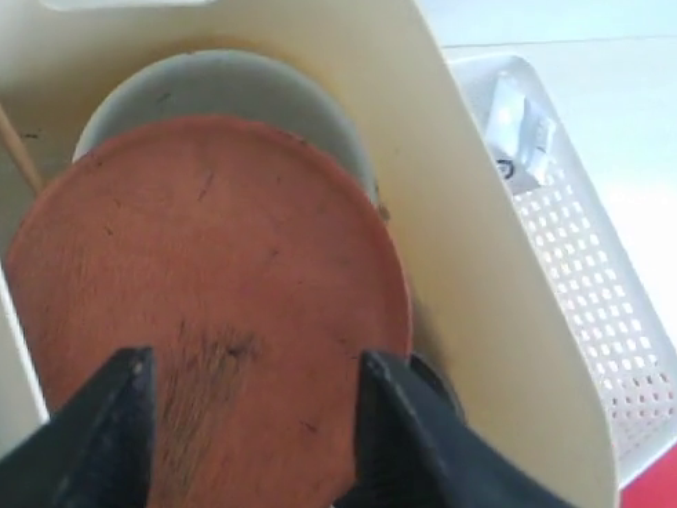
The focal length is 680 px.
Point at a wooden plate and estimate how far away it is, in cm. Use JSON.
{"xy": [214, 242], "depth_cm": 24.1}
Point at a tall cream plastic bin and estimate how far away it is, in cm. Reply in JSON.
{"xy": [312, 3], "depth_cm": 27.7}
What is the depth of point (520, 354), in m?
0.25
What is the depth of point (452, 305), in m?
0.27
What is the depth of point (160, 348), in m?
0.24
